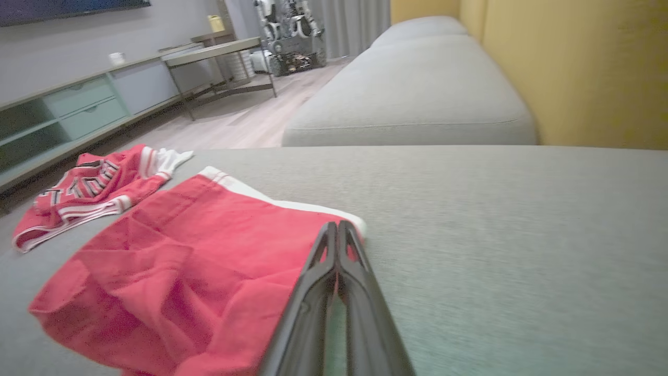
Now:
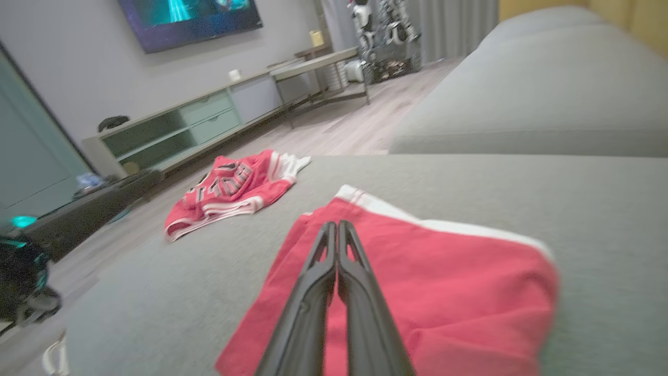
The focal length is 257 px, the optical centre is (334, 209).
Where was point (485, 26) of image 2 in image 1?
[381, 28]
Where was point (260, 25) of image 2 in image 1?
[147, 3]
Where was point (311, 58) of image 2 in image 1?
[210, 44]
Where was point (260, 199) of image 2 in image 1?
[127, 198]
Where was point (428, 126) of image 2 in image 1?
[313, 120]
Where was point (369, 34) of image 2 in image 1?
[274, 25]
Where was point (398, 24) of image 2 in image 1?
[302, 17]
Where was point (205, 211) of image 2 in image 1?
[63, 215]
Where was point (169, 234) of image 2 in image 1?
[19, 245]
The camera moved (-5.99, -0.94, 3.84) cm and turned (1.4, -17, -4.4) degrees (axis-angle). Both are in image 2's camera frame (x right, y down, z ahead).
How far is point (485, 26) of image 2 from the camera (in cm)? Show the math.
Match in image 1: (381, 28)
Lens distortion: small
With the camera's turn undone = (381, 28) rotated by (-1.4, 17, 4.4) degrees = (481, 25)
Parallax in x = 481 - 485 = -4 px, too small to triangulate
Estimated depth ≈ 281.9 cm
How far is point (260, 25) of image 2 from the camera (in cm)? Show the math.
Match in image 1: (147, 3)
Lens distortion: too large to triangulate
Estimated depth ≈ 257.8 cm
